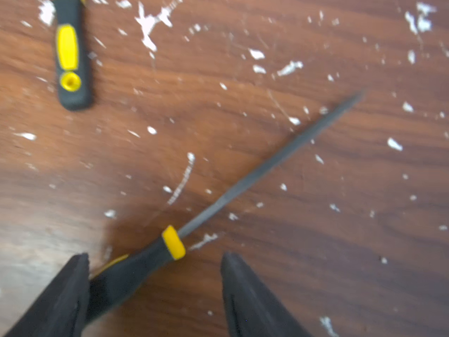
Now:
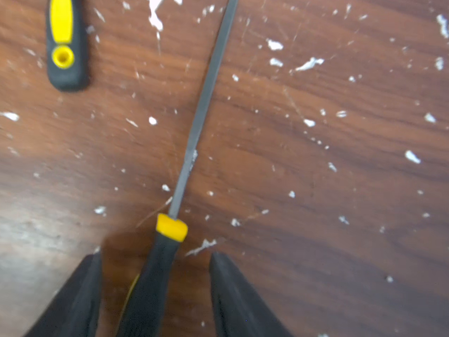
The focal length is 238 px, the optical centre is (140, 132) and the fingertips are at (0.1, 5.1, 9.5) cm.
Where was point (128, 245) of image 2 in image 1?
[136, 243]
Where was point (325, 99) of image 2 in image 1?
[307, 98]
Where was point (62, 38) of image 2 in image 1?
[69, 66]
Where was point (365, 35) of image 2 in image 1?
[339, 38]
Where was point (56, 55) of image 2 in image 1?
[64, 81]
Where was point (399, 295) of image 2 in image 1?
[394, 275]
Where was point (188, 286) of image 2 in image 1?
[194, 277]
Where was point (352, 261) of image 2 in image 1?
[346, 245]
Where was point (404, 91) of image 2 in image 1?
[380, 85]
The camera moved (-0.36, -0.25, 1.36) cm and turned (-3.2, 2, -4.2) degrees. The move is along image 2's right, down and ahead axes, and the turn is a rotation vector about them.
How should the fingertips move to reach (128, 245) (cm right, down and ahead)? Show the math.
Same point in image 1: (136, 243)
Lens distortion: small
With the camera's turn undone = (136, 243) rotated by (3.2, -2, 4.2) degrees = (120, 227)
Parallax in y = 227 - 245 = -18 px
Pixels from centre = 227 - 132 = 95 px
Depth = (focal length * move down - pixels from centre * move ahead) / parallax = (238 * (-0.25) - 95 * 1.36) / (-18) = (-59.5 - 129.2) / (-18) = -188.7 / (-18) = 10.5 cm
Right of the camera ~ -0.5 cm
Down from the camera ~ 4.6 cm
From the fingertips = (right, down, depth) - fingertips = (-0.5, 4.6, 10.5) - (0.1, 5.1, 9.5) = (-0.6, -0.5, 1.0) cm
Is that point where the fingertips would close? maybe
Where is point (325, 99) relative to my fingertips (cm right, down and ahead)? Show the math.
Same point in image 1: (307, 98)
Lens distortion: small
With the camera's turn undone = (307, 98) rotated by (3.2, -2, 4.2) degrees = (299, 97)
Parallax in x = 299 - 325 = -26 px
Pixels from centre = 299 - 140 = 159 px
Depth = (focal length * move right - pixels from centre * move ahead) / parallax = (238 * (-0.36) - 159 * 1.36) / (-26) = (-85.68 - 216.24) / (-26) = -301.92 / (-26) = 11.6 cm
Right of the camera = (x - centre x) * depth / focal length = (325 - 140) * 11.6 / 238 = 9.0 cm
Down from the camera = (y - centre y) * depth / focal length = (99 - 132) * 11.6 / 238 = -1.6 cm
From the fingertips = (right, down, depth) - fingertips = (9.0, -1.6, 11.6) - (0.1, 5.1, 9.5) = (8.9, -6.7, 2.1) cm
Is that point where the fingertips would close? no
